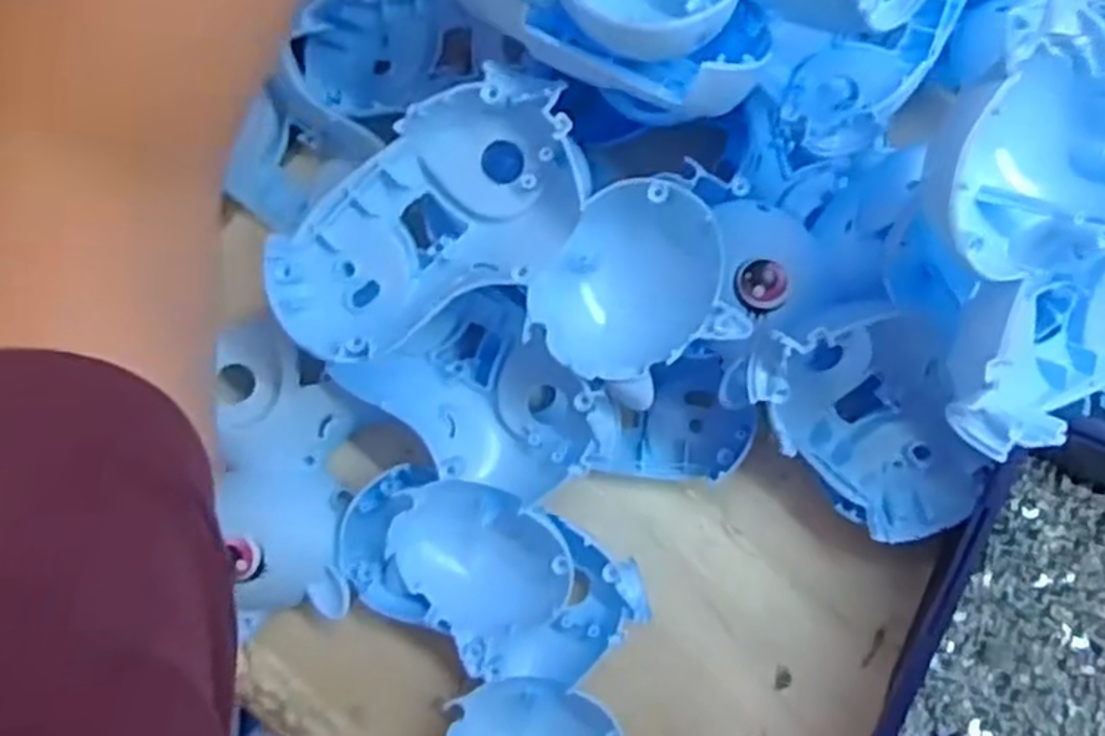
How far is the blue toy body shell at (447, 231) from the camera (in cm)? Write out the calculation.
Edges: (269, 305), (574, 143)
Actual size ≈ 12.4 cm
Size in the image = √((574 - 269)² + (305 - 143)²) = 345 px
Focal length ≈ 930 px
Distance = focal length × actual size / size in the image = 930 × 12.4 / 345 = 33.4 cm
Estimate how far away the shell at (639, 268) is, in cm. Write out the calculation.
Edges: (527, 315), (722, 239)
Actual size ≈ 7.4 cm
Size in the image = √((722 - 527)² + (315 - 239)²) = 209 px
Distance = focal length × actual size / size in the image = 930 × 7.4 / 209 = 32.9 cm
